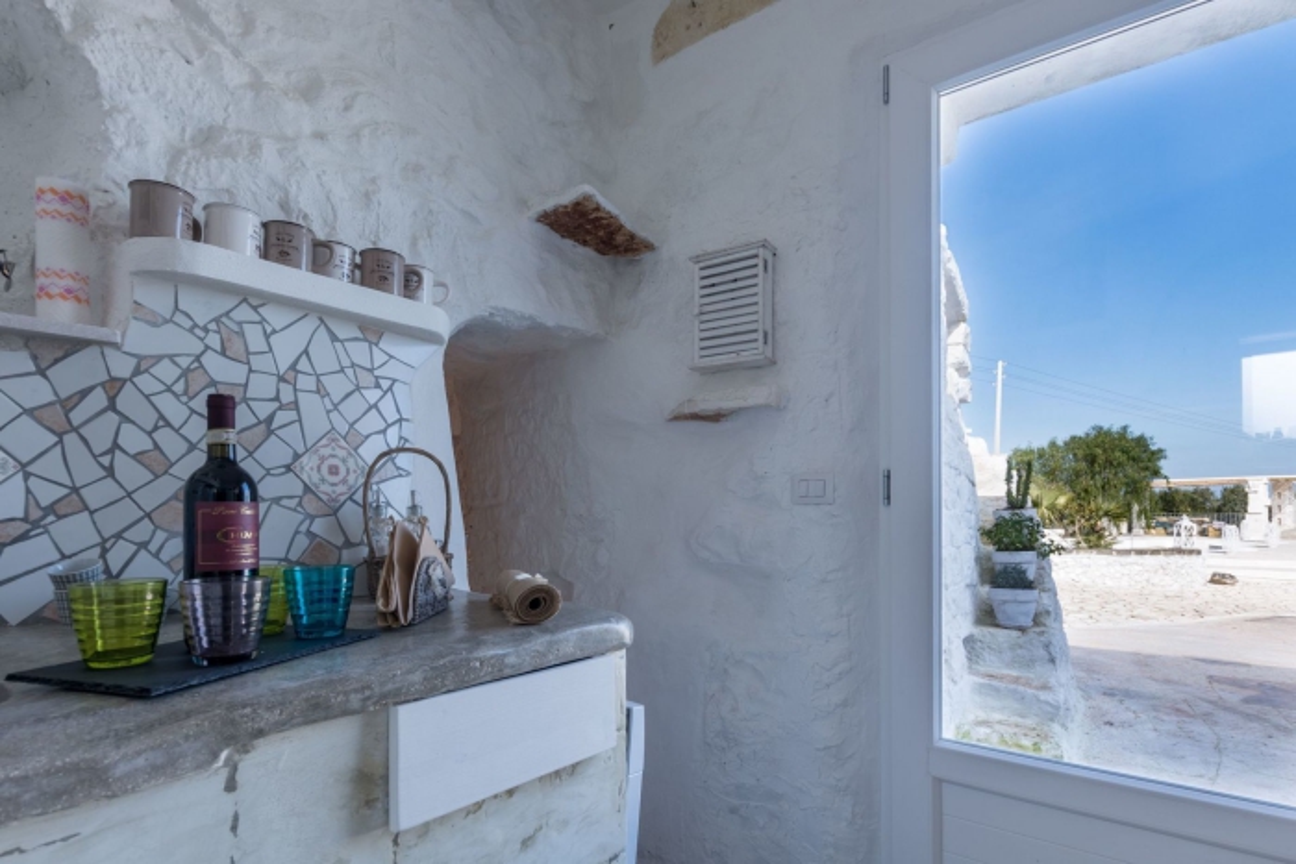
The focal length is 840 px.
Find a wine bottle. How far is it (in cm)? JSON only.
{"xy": [221, 506], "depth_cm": 101.8}
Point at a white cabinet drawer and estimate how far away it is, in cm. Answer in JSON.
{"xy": [497, 737], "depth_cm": 98.3}
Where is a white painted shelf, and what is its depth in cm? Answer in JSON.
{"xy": [278, 285], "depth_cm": 131.5}
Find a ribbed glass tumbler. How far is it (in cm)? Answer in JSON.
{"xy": [117, 620], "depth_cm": 88.8}
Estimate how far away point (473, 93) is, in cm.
184.1
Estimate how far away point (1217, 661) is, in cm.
141.1
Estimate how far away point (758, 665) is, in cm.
181.8
